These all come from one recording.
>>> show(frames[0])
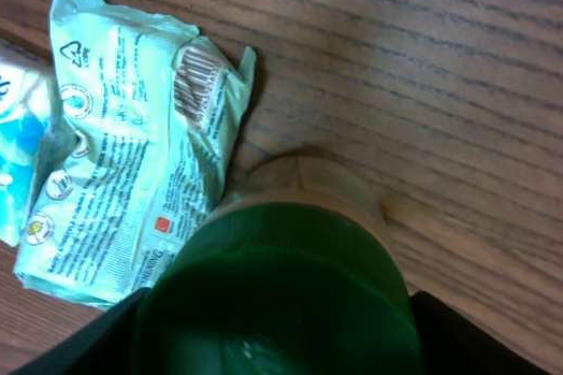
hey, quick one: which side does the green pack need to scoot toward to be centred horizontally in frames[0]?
right

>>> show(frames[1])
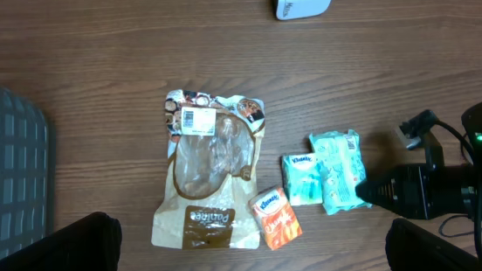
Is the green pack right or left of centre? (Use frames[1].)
right

